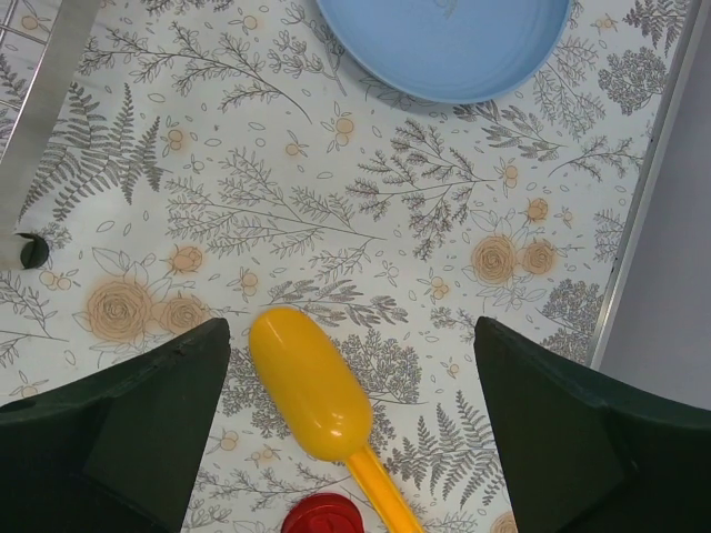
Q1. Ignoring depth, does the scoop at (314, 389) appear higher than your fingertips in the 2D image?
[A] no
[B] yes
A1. [A]

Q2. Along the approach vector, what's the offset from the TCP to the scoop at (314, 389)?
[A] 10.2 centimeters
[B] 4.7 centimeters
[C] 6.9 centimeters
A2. [B]

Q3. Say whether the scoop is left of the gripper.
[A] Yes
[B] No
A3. [A]

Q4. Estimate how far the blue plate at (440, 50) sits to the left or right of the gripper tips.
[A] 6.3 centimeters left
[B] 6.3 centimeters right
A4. [B]

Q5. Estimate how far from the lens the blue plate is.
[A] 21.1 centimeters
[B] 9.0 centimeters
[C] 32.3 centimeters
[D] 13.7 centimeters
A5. [C]

